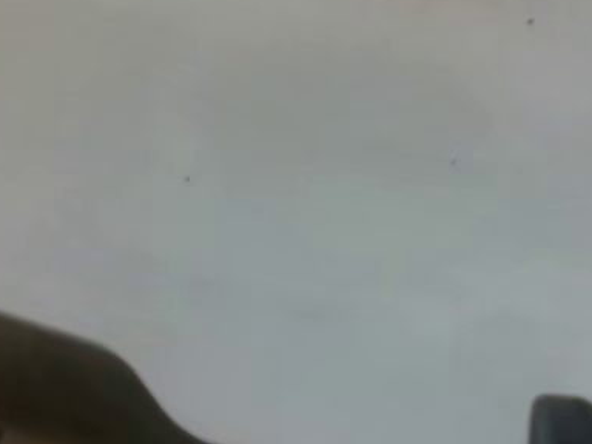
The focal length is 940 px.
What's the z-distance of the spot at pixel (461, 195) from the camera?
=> 43.9 centimeters
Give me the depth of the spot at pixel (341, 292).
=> 42.6 centimeters
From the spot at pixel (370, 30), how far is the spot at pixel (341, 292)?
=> 13.7 centimeters
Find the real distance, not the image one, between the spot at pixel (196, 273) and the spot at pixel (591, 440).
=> 33.4 centimeters
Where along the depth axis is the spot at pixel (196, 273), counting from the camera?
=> 43.2 centimeters
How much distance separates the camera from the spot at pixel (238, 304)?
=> 42.6 centimeters
